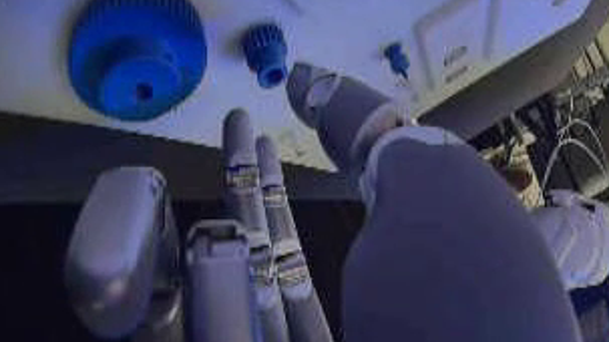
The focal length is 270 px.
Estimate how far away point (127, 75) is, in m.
0.079
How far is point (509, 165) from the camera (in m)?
1.411
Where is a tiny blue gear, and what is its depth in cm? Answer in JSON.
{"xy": [266, 47], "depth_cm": 11.7}
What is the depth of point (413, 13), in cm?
15.6
